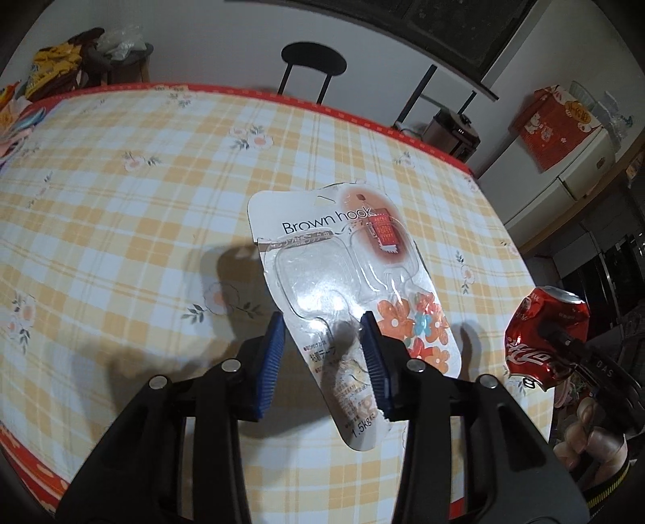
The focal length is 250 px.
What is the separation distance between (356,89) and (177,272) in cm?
129.0

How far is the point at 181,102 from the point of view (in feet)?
1.040

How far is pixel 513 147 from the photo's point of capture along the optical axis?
1.186 m

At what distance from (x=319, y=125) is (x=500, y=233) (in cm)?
39.6

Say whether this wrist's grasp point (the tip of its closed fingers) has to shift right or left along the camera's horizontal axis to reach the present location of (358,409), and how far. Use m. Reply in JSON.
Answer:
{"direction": "right", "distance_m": 0.019}

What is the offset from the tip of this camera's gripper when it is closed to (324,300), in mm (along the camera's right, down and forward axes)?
(1, -12, 2)

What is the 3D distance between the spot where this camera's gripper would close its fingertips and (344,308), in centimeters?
1.5

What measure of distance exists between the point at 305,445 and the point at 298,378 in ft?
0.199

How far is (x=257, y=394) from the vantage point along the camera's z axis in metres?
0.067

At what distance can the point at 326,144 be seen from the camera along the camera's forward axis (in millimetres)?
357

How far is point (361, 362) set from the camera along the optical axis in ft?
0.411

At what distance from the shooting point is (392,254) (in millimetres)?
158

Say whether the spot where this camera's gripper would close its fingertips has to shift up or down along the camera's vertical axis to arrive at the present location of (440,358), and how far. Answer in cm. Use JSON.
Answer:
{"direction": "down", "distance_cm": 3.2}

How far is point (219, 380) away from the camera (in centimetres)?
6.8

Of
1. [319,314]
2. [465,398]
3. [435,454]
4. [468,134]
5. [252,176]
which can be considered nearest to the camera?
[435,454]

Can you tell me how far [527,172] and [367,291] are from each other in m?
1.700

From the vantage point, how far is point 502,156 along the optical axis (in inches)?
51.12

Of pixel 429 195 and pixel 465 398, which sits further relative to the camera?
pixel 429 195

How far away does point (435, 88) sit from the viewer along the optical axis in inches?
41.22

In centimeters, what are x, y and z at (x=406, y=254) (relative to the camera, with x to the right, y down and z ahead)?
(5.7, -0.2, 16.3)

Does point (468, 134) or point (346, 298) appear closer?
point (346, 298)

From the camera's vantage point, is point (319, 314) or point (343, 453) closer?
point (319, 314)

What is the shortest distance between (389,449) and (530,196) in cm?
164.2

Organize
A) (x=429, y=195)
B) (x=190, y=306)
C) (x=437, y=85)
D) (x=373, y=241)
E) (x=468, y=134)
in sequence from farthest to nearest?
1. (x=437, y=85)
2. (x=468, y=134)
3. (x=429, y=195)
4. (x=190, y=306)
5. (x=373, y=241)

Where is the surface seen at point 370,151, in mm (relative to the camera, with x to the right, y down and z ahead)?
(80, -179, 387)

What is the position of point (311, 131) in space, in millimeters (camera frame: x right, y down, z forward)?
(-19, -204, 365)

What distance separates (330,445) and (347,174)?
1.060 ft
